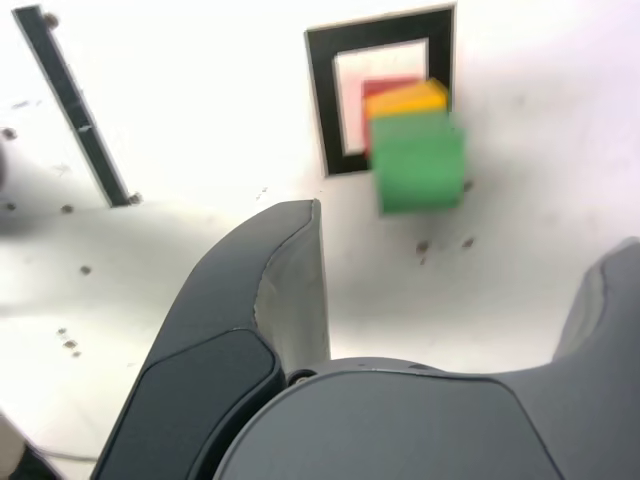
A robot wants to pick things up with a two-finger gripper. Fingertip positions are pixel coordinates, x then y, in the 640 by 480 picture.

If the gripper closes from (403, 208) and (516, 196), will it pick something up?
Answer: No

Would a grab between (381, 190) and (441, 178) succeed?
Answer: No

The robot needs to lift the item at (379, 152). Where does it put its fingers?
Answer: [[350, 159], [470, 140]]

